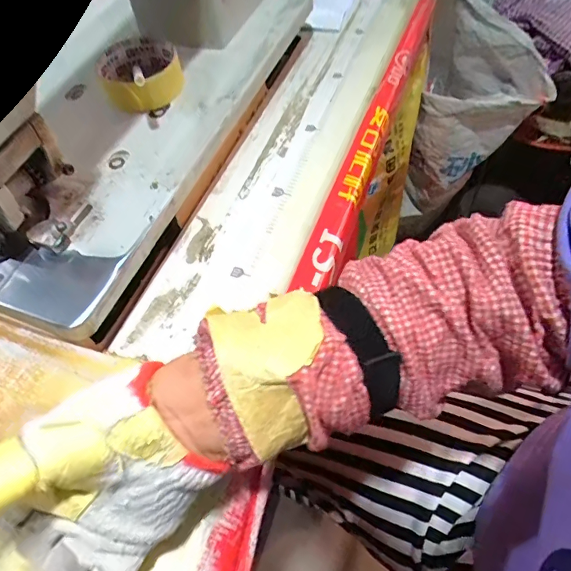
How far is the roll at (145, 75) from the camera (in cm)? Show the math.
Edges: (97, 74), (183, 74)
True span ≈ 8.6 cm
Span in pixels = 183 - 97 = 86 px
Focal length ≈ 450 px
Distance = focal length * true span / span in pixels = 450 * 8.6 / 86 = 45.0 cm
